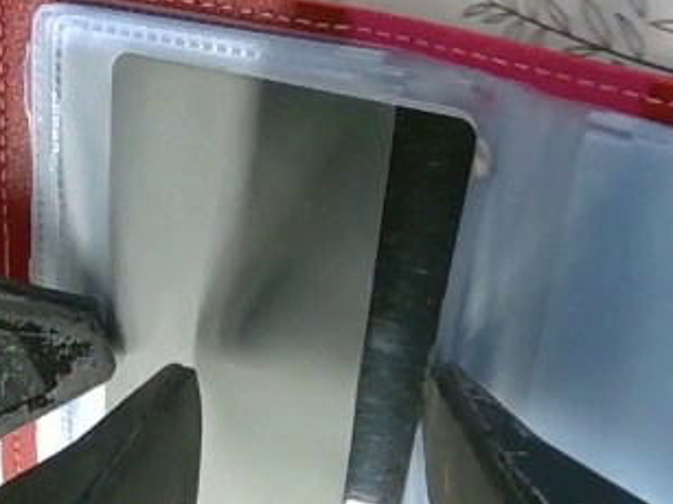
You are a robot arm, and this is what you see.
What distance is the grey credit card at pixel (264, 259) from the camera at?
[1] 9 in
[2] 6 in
2

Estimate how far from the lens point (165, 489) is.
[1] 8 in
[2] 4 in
2

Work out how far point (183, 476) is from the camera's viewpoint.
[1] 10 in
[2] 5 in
2

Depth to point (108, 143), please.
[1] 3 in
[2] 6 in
2

